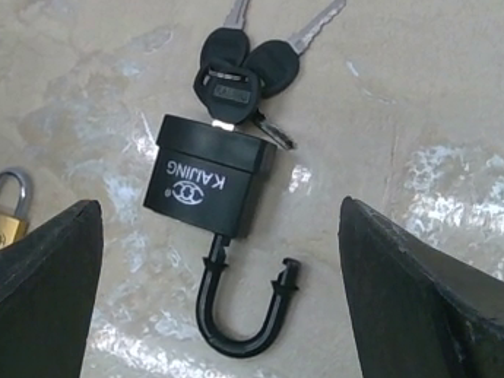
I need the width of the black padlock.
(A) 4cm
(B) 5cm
B
